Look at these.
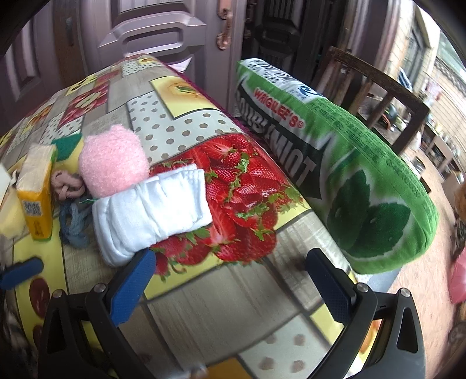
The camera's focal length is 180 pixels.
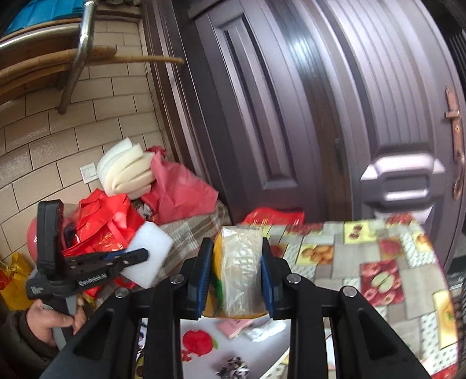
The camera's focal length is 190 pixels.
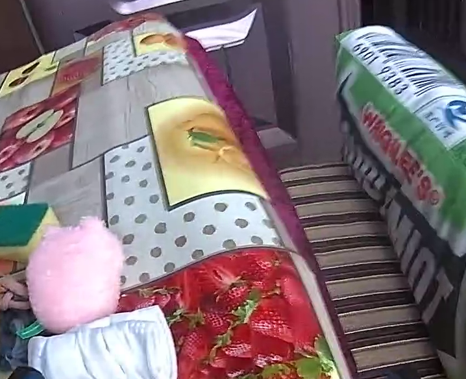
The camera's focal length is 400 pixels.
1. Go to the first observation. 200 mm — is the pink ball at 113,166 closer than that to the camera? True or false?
True
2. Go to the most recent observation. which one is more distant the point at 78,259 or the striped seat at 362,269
striped seat at 362,269
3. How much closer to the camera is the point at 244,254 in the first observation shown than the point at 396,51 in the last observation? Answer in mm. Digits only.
369
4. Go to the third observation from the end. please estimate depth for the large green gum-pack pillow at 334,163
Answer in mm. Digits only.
258
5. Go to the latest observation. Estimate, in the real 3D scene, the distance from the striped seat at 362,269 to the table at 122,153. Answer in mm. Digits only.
290
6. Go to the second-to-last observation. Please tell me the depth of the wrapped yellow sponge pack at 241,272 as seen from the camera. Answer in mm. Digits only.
90
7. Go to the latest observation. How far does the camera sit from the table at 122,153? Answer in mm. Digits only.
352
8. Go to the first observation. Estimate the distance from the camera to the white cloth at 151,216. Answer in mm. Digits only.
94
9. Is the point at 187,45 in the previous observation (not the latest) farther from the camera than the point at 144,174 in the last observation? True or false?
True
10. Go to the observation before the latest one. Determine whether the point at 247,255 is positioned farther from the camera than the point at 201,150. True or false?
False
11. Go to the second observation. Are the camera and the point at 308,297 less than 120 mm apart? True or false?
True
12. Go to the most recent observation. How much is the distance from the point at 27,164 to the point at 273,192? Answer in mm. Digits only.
261
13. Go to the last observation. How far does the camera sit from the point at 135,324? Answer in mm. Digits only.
185
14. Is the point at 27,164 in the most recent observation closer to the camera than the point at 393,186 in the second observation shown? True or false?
True
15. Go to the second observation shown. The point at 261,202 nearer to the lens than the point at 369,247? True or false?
False
